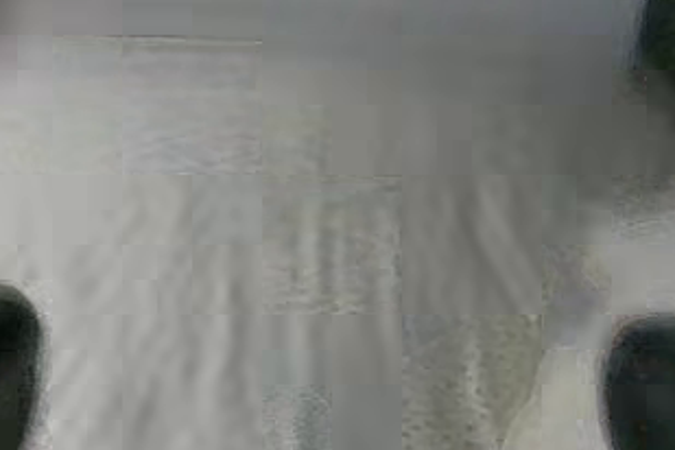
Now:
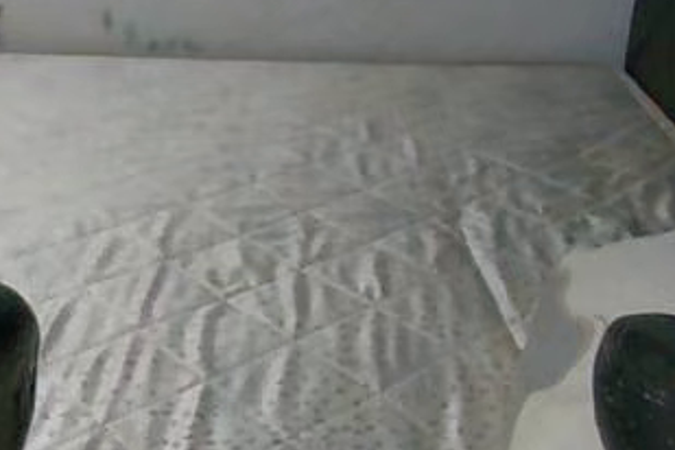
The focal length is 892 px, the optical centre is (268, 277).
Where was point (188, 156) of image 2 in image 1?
[206, 134]
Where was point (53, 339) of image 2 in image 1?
[82, 297]
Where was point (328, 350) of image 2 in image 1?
[348, 314]
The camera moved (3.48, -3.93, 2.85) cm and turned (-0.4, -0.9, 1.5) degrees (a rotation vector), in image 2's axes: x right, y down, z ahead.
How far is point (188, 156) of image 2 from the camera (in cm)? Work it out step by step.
Match in image 1: (206, 134)
Lens distortion: small
Corrected for the turn = (206, 134) rotated by (0.4, 0.9, -1.5) degrees = (216, 129)
Disparity in x = 216 - 188 = 28 px
Pixels from centre = 216 - 268 = -52 px
Depth = (focal length × move right - pixels from centre × move ahead) / disparity = (892 × 3.48 - (-52) × 2.85) / 28 = (3104.16 - (-148.2)) / 28 = 3252.36 / 28 = 116.2 cm
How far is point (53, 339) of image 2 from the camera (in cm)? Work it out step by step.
Match in image 1: (82, 297)
Lens distortion: small
Corrected for the turn = (82, 297) rotated by (0.4, 0.9, -1.5) degrees = (97, 295)
Disparity in x = 97 - 53 = 44 px
Pixels from centre = 97 - 268 = -171 px
Depth = (focal length × move right - pixels from centre × move ahead) / disparity = (892 × 3.48 - (-171) × 2.85) / 44 = (3104.16 - (-487.35)) / 44 = 3591.51 / 44 = 81.6 cm
